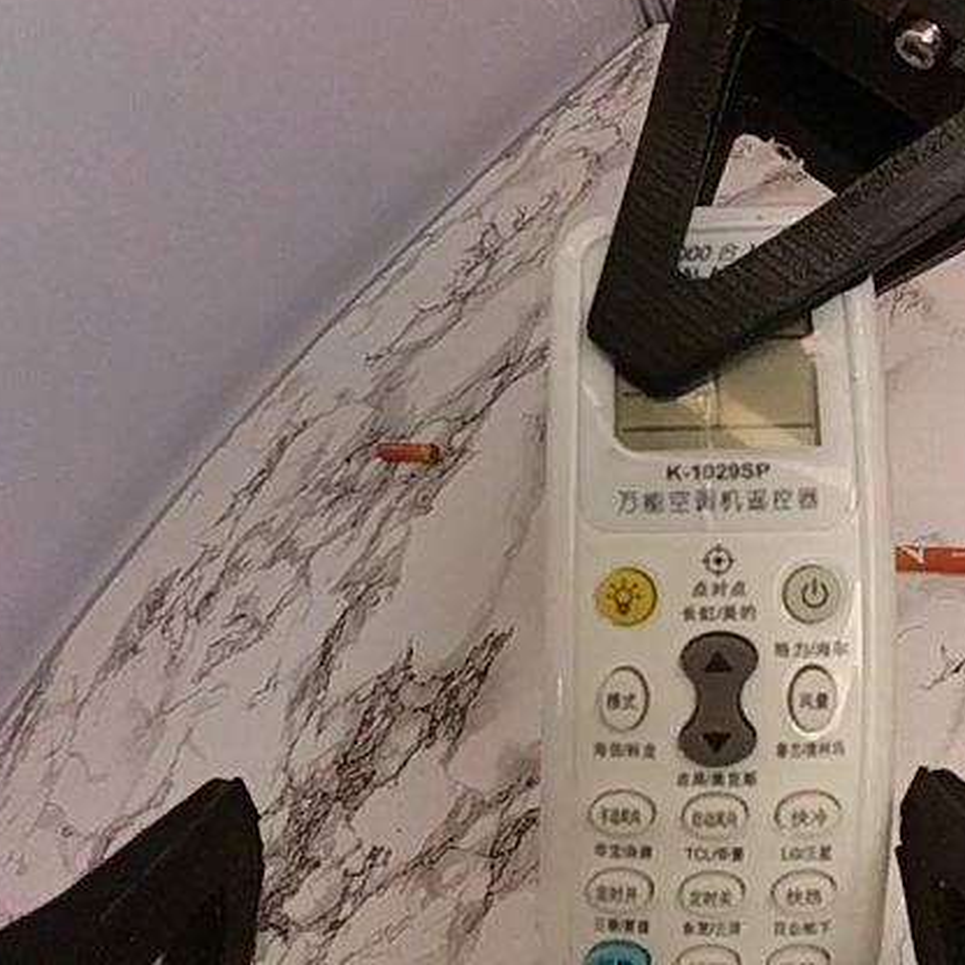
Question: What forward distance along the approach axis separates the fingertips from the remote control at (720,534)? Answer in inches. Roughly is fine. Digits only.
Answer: 1

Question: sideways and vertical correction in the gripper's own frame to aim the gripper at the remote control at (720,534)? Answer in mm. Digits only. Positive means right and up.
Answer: 19, 31

